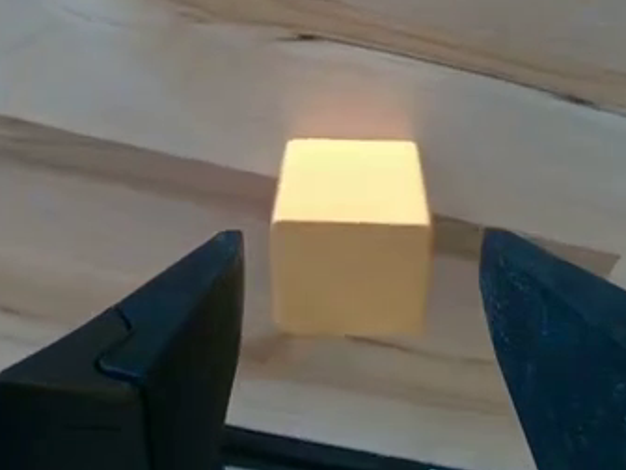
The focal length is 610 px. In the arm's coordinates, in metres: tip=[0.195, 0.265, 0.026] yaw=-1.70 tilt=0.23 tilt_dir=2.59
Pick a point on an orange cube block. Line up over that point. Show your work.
Orange cube block: pixel (349, 235)
Going straight down, the gripper lands at: (370, 248)
Offset right in the image ~ -0.003 m
Offset up in the image ~ 0.003 m
Image right, in the arm's axes = (cos(yaw), sin(yaw)) = (cos(-1.70), sin(-1.70)) = (-0.129, -0.992)
Image up, in the arm's axes = (-sin(yaw), cos(yaw)) = (0.992, -0.129)
Move = offset right * image right + offset up * image up = -0.003 * (-0.129, -0.992) + 0.003 * (0.992, -0.129) = (0.003, 0.003) m
Target = tip + move = (0.195, 0.265) + (0.003, 0.003) = (0.198, 0.268) m
Length of the move = sqrt(0.003**2 + 0.003**2) = 0.004 m
Lined up before the move (within 0.02 m)? 0.004 < 0.02, so yes
